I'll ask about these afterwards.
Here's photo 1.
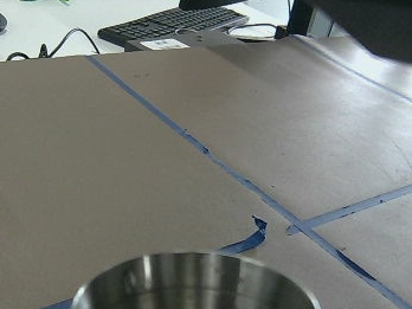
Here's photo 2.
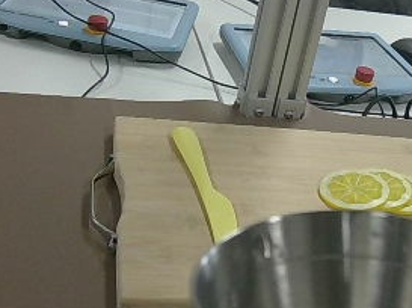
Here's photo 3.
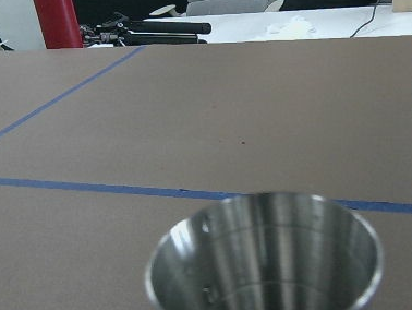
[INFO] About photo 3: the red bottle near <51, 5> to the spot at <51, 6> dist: 4 mm.
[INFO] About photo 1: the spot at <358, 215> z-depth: 524 mm.
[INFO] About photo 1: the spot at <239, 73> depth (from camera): 792 mm.
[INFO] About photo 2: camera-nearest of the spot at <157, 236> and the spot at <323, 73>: The spot at <157, 236>.
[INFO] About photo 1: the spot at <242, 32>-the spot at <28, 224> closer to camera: The spot at <28, 224>.
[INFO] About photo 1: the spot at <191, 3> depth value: 897 mm.
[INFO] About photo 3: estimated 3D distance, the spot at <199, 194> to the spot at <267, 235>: 237 mm.
